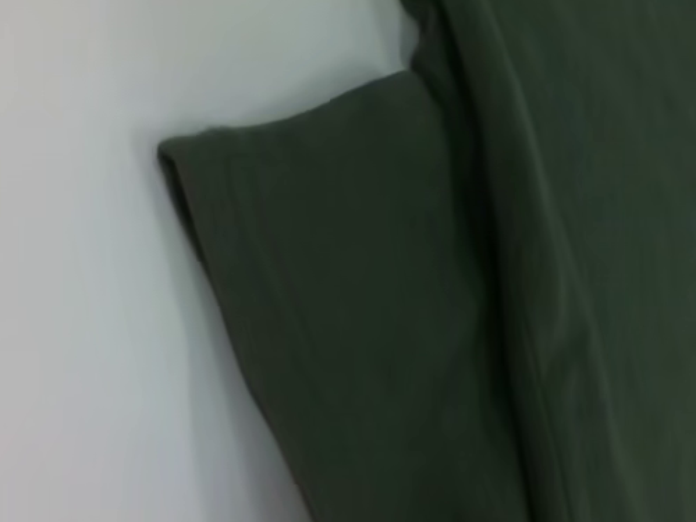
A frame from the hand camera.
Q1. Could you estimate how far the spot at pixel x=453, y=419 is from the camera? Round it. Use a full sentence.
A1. The depth of the spot at pixel x=453, y=419 is 22 centimetres.

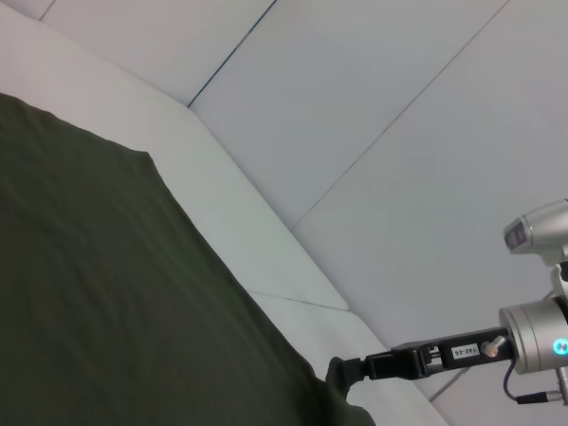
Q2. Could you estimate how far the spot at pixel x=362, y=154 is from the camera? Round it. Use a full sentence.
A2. The depth of the spot at pixel x=362, y=154 is 104 centimetres.

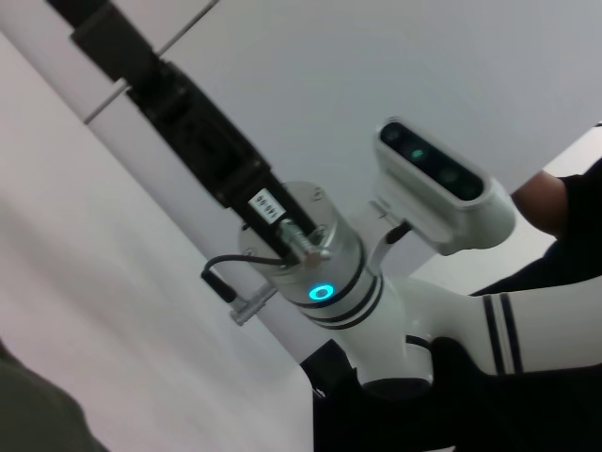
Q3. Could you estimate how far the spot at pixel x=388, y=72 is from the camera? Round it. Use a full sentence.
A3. The depth of the spot at pixel x=388, y=72 is 65 centimetres.

